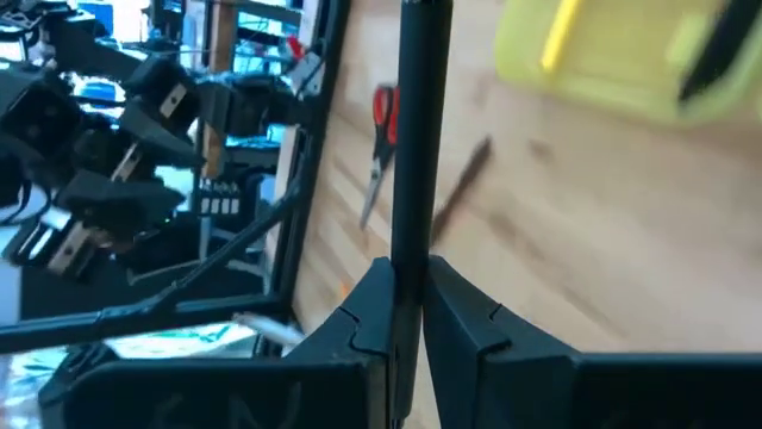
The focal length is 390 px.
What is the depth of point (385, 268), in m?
0.10
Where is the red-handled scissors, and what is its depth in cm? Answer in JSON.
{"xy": [387, 93], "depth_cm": 44.1}
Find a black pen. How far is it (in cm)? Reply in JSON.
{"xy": [723, 45], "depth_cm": 18.8}
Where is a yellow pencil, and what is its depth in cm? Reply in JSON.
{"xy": [549, 58], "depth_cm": 26.3}
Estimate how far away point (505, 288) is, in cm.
31.4
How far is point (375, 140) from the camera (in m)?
0.48
